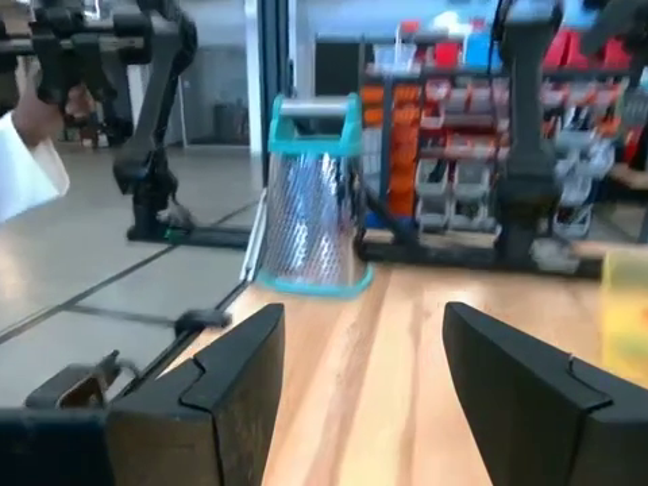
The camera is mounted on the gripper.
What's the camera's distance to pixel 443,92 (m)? ~2.29 m.
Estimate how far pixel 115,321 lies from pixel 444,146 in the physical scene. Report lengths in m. ~1.89 m.
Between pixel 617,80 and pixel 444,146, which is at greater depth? Pixel 444,146.
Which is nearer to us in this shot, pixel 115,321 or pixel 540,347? Pixel 540,347.
